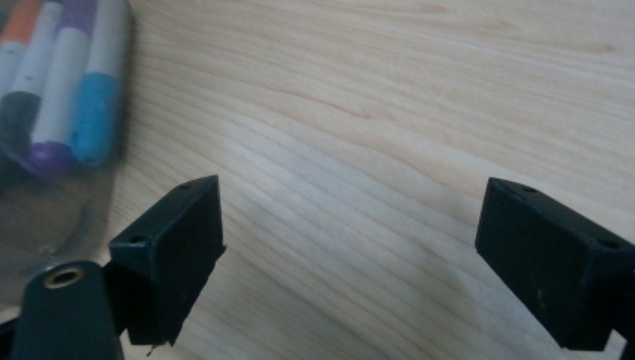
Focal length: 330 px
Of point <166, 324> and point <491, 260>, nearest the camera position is point <166, 324>.
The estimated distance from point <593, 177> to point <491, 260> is 75 millimeters.
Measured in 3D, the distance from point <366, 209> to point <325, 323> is 44 millimeters.
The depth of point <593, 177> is 125 millimeters.
